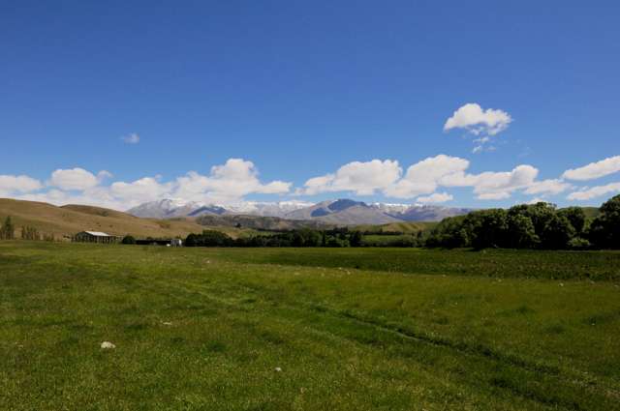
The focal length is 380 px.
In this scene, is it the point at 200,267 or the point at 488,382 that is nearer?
the point at 488,382

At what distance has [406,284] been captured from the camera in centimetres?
3002

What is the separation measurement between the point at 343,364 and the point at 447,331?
7369mm

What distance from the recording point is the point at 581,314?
20.0 meters

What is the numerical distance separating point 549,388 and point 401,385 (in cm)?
507

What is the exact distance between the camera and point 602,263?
47875mm

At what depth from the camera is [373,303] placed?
24.5 metres

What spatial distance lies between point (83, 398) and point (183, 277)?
1102 inches

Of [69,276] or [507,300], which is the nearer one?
[507,300]

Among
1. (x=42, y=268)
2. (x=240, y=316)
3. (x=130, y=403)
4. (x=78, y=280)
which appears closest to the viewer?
(x=130, y=403)

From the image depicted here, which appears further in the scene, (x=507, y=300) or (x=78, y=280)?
(x=78, y=280)

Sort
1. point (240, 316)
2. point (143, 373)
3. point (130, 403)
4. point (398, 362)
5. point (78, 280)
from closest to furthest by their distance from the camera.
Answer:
point (130, 403) < point (143, 373) < point (398, 362) < point (240, 316) < point (78, 280)

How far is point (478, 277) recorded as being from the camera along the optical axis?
4225cm

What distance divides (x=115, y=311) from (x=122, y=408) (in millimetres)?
12810

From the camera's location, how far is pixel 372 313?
22.5 m

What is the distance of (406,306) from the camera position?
23500 mm

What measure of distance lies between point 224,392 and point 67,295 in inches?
786

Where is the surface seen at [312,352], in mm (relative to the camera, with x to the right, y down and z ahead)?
(98, 5966, 15258)

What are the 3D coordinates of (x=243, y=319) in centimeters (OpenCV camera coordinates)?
(-358, 617, 2031)

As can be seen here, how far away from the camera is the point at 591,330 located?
1798 centimetres

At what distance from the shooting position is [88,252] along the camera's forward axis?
73438mm

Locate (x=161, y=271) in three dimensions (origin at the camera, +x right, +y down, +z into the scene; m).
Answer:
(-16.46, 7.29, 41.69)

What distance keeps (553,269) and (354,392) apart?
4306cm
